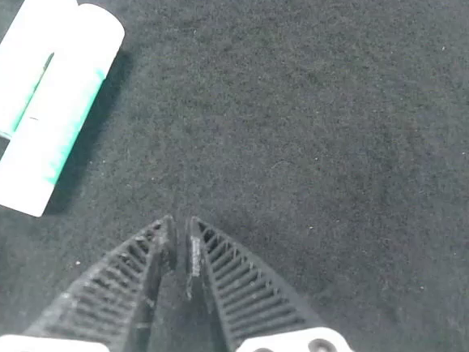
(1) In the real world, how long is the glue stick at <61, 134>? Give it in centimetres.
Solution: 8.2 centimetres
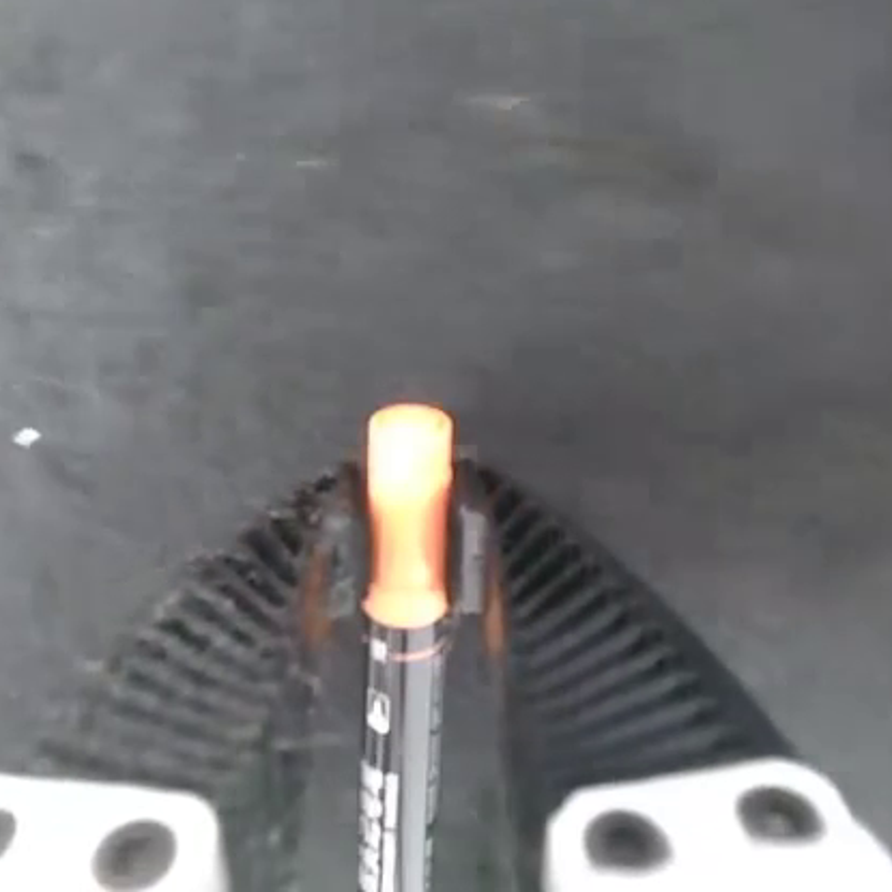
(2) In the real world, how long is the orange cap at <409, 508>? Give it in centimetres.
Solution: 3.0 centimetres
